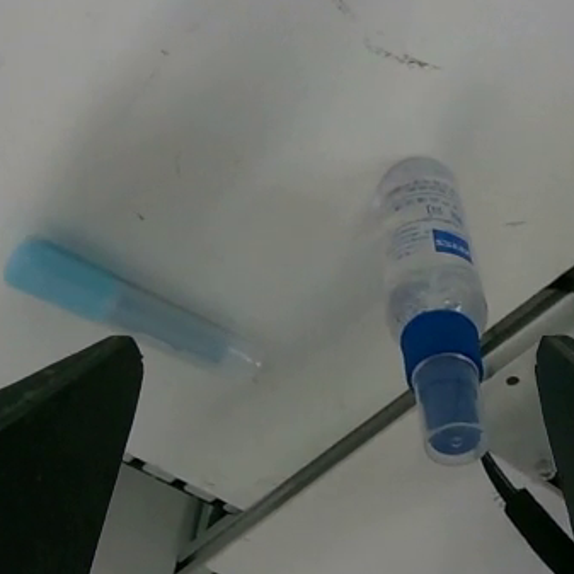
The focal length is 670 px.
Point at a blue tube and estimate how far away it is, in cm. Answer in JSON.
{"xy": [120, 304], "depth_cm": 29.0}
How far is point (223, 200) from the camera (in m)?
0.273
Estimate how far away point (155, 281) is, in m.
0.297
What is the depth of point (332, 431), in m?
0.355
